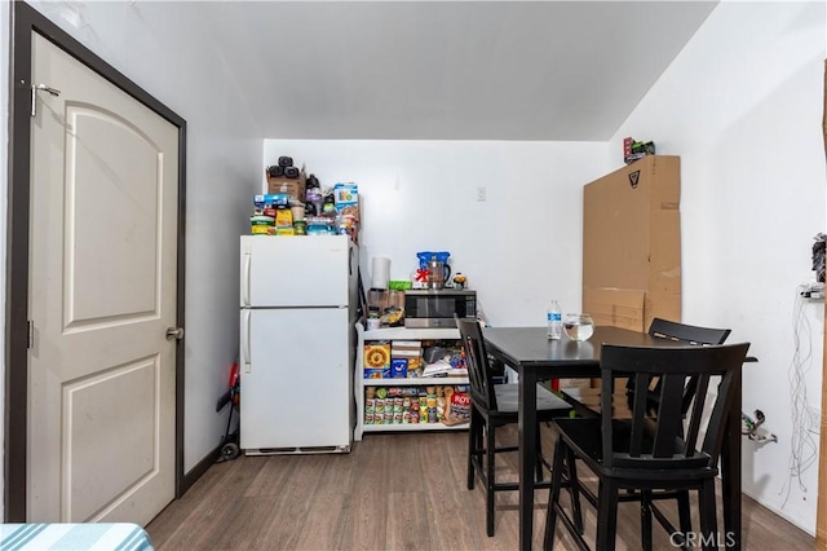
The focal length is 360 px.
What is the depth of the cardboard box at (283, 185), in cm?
286.0
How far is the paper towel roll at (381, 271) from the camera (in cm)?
318.4
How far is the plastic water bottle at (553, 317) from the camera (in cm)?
173.8
